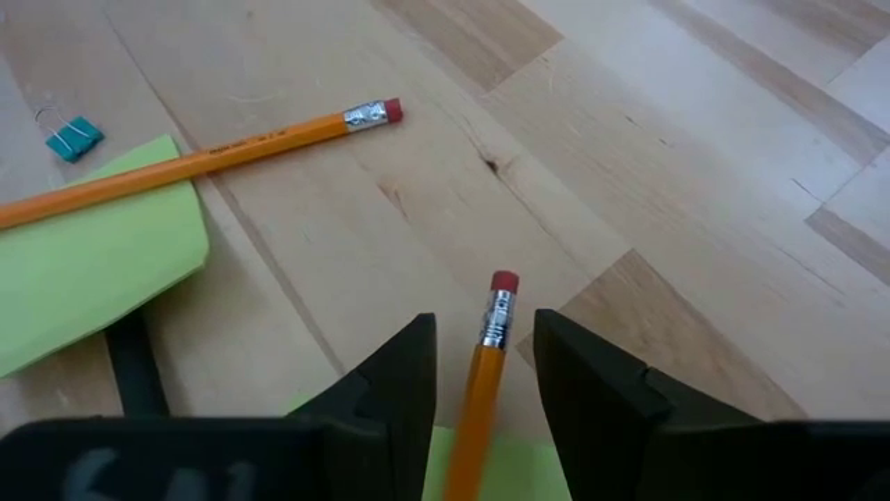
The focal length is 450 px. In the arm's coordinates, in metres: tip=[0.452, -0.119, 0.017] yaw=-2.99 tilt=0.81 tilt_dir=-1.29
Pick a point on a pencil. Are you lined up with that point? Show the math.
Pencil: pixel (484, 375)
Where the gripper would land, going straight down: (489, 333)
Gap right in the picture ~ -0.001 m
Gap up in the picture ~ -0.009 m
Picture right, in the arm's axes = (cos(yaw), sin(yaw)) = (cos(-2.99), sin(-2.99)) = (-0.989, -0.151)
Picture up, in the arm's axes = (-sin(yaw), cos(yaw)) = (0.151, -0.989)
Move = gap right * picture right + gap up * picture up = -0.001 * (-0.989, -0.151) + (-0.009) * (0.151, -0.989) = (0.000, 0.009) m
New position = tip + move = (0.452, -0.119) + (0.000, 0.009) = (0.452, -0.110) m
Distance to move = sqrt(0.000**2 + 0.009**2) = 0.009 m
Lined up (within 0.02 m)? 0.009 < 0.02, so yes
